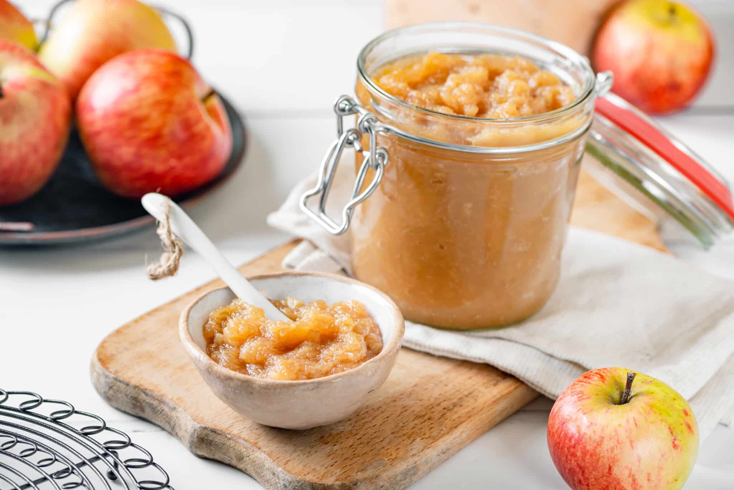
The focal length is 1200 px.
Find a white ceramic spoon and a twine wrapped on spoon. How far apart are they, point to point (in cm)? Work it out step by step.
White ceramic spoon: pixel (209, 253), depth ~ 52.6 cm
Twine wrapped on spoon: pixel (168, 250), depth ~ 53.0 cm
Gap across the image ~ 1.9 cm
Depth gap = 53.0 - 52.6 = 0.4 cm
Straight-line distance = sqrt(gap across the image**2 + depth gap**2) = sqrt(1.9**2 + 0.4**2) = 1.9 cm
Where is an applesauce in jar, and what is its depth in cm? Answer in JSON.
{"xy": [465, 169], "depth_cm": 53.0}
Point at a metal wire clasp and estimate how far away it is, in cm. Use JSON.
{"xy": [335, 156], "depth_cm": 54.8}
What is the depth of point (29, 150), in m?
0.621
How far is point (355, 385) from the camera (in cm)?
48.1
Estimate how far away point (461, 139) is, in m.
0.525
